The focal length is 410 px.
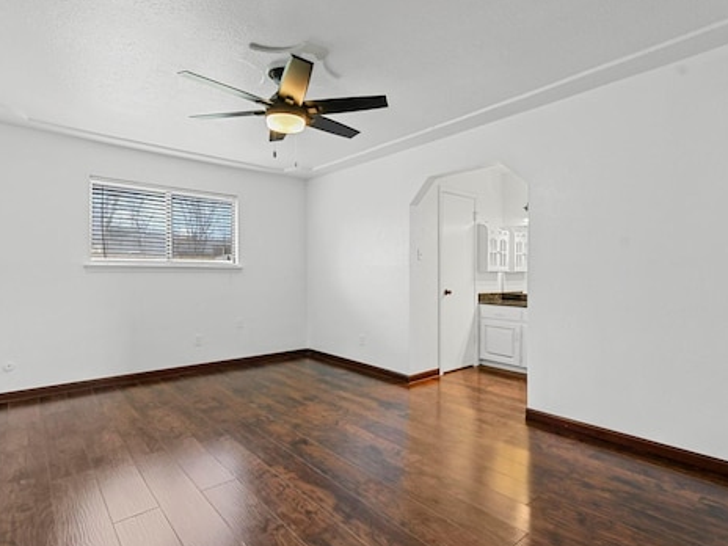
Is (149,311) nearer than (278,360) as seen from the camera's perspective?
Yes

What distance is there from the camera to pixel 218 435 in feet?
9.76

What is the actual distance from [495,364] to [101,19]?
16.1 feet

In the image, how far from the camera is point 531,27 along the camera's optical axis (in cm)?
228

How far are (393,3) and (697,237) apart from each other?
2248mm

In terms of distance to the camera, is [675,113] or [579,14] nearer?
[579,14]

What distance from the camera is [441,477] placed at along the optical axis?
93.9 inches

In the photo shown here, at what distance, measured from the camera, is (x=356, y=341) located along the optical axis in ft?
16.6

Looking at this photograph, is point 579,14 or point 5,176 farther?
point 5,176

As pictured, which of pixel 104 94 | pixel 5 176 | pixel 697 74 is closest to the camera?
pixel 697 74

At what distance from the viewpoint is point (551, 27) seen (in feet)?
7.47

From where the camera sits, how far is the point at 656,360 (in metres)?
2.71

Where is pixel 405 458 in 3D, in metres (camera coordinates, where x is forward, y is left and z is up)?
(2.62, -0.26, -1.18)

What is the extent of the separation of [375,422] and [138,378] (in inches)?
108

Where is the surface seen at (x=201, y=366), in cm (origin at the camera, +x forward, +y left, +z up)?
(485, 191, -110)

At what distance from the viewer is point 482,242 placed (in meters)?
5.28

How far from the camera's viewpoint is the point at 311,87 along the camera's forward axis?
9.63 feet

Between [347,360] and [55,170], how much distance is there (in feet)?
12.0

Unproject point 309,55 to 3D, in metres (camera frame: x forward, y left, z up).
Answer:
(2.50, 0.33, 1.32)

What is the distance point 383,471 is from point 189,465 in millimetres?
1186

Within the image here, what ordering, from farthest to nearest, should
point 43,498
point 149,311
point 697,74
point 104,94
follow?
1. point 149,311
2. point 104,94
3. point 697,74
4. point 43,498

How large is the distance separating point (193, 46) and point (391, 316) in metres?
3.14

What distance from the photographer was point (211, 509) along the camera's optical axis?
2.05 m
